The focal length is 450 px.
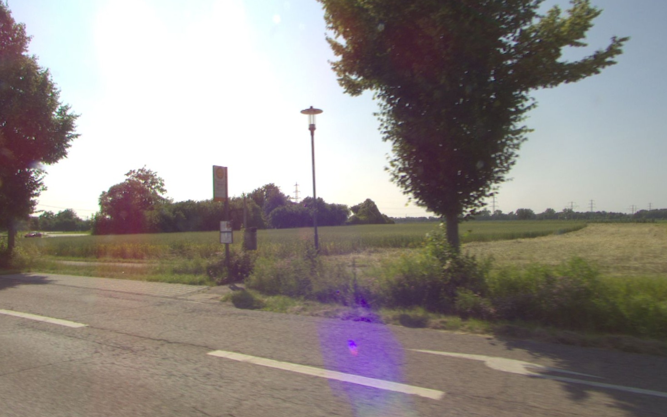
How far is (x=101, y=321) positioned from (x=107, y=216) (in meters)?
64.6

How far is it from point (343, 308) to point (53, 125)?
17547mm

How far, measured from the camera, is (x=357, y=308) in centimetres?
967

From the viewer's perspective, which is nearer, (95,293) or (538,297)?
(538,297)

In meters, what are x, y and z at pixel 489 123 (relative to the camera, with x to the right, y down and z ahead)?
(3.11, -1.62, 9.16)

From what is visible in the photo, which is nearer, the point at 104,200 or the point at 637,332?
the point at 637,332

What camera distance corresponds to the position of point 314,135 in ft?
41.9

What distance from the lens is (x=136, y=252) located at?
2336 centimetres

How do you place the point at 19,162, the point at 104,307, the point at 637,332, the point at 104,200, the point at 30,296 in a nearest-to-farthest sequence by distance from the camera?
the point at 637,332, the point at 104,307, the point at 30,296, the point at 19,162, the point at 104,200

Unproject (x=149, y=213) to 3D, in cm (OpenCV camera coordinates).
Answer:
(-3165, 91, 7513)

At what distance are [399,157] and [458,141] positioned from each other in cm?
118

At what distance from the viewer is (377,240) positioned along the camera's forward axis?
79.7 feet

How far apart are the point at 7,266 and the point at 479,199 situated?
66.2ft

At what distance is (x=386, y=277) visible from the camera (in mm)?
10162

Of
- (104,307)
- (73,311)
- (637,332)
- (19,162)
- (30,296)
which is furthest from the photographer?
(19,162)

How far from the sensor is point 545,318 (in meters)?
8.32

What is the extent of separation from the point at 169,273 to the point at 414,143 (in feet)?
30.0

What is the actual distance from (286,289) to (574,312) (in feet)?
20.9

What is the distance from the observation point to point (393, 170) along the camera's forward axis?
9.78 metres

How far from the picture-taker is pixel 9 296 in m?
10.5

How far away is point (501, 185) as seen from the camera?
964cm

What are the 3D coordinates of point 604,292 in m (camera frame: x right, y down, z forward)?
(5.08, 1.52, 8.54)

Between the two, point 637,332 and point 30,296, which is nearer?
point 637,332
